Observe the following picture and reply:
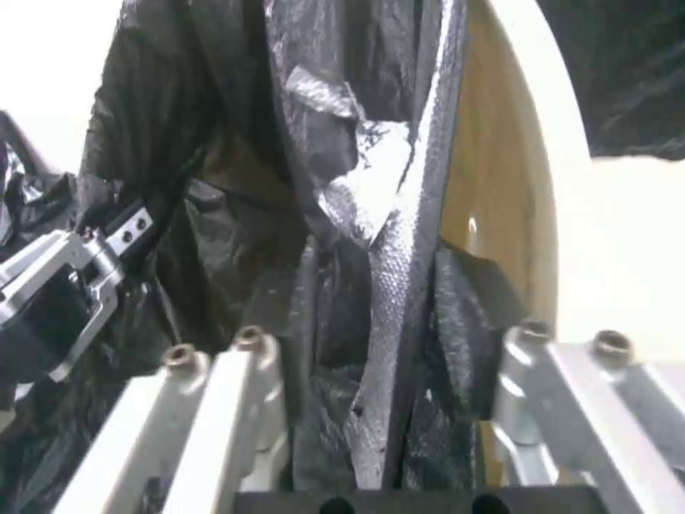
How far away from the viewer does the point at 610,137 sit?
334 millimetres

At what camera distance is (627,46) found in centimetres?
28.9

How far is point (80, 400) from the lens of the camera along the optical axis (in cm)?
68.8

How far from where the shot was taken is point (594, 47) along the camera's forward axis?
0.979 ft

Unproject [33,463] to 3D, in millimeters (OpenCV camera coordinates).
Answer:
(-588, 293, 646)

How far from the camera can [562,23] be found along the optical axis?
29.8cm

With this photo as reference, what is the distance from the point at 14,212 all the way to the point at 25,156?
90 mm

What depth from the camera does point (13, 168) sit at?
0.635 m

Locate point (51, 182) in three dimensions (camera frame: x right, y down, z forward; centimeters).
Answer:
(-59.7, -11.5, 69.6)

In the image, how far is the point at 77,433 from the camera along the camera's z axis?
0.668 metres

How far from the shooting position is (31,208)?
2.125 feet

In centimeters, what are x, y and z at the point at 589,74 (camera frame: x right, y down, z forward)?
(22.4, -12.5, 31.1)

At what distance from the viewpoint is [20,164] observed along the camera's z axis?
0.649 meters

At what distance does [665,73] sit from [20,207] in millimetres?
954
